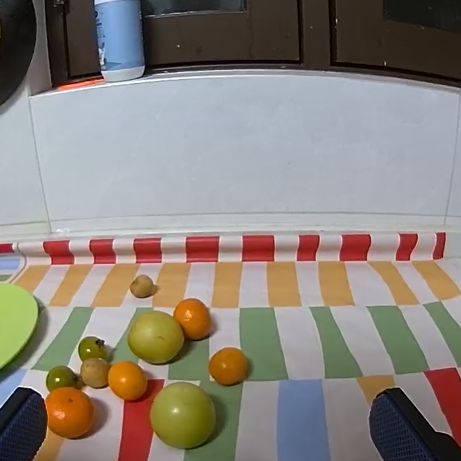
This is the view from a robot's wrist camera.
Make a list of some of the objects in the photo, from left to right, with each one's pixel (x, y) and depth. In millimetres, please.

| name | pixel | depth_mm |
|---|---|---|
| orange tangerine | [70, 413] | 271 |
| small green fruit | [90, 347] | 350 |
| small brown fruit | [94, 372] | 323 |
| orange tangerine | [127, 380] | 310 |
| small brown fruit | [143, 286] | 456 |
| green apple | [155, 337] | 341 |
| green apple | [183, 415] | 261 |
| orange tangerine | [194, 317] | 374 |
| orange tangerine | [228, 366] | 323 |

